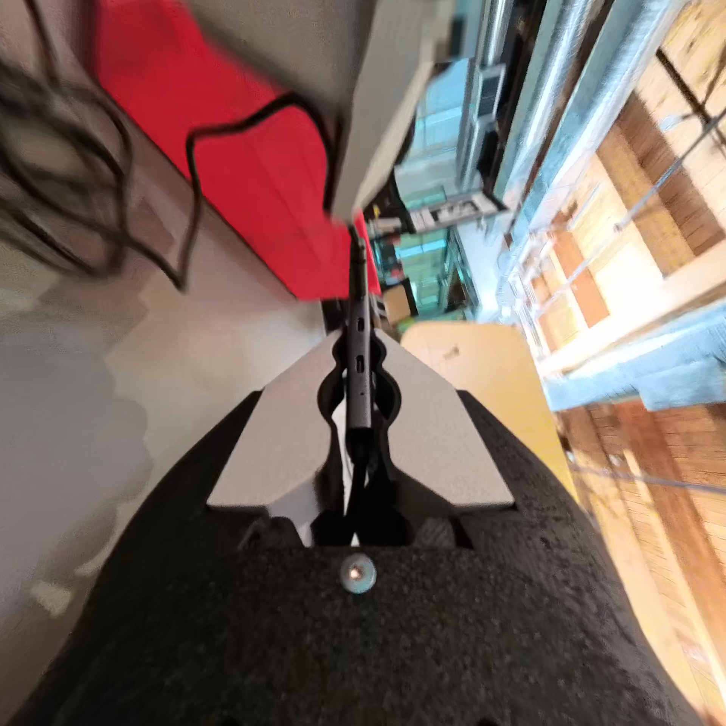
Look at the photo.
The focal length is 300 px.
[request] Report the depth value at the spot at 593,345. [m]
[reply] I'd say 3.358 meters.
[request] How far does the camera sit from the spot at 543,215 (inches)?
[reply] Depth: 153.3 inches.
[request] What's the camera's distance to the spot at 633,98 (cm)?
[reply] Close to 290.7 centimeters.
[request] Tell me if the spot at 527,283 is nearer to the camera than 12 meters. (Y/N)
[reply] Y
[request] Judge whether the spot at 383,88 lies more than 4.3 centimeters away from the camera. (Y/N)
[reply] Y
